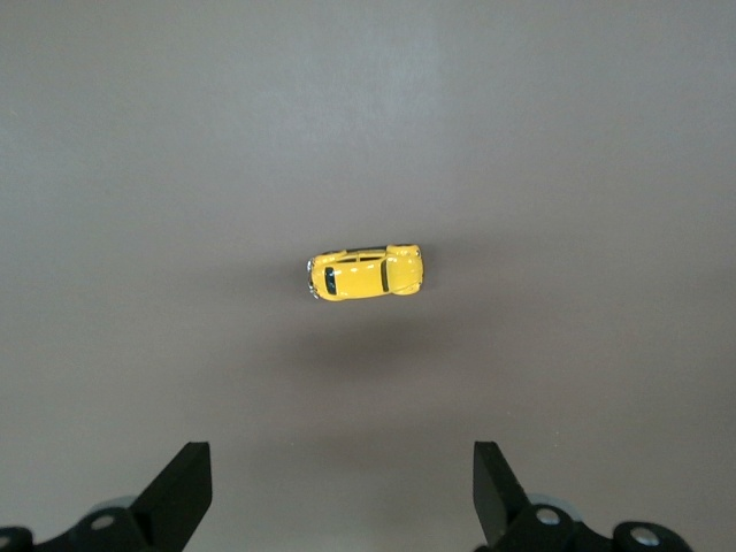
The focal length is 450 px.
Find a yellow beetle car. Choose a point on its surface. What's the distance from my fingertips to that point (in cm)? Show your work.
Where the fingertips would meet: at (343, 449), depth ≈ 16.4 cm
Yellow beetle car: at (363, 273), depth ≈ 40.5 cm
Ahead = object depth - fingertip depth = 40.5 - 16.4 = 24.1 cm
Right of the fingertips ≈ 0.3 cm
Down from the fingertips ≈ -6.9 cm
Total distance = sqrt(ahead^2 + right^2 + down^2) = sqrt(24.1^2 + 0.3^2 + (-6.9)^2) = 25.1 cm
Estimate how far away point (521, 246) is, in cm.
43.2
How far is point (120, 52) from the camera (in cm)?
38.0
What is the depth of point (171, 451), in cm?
47.8
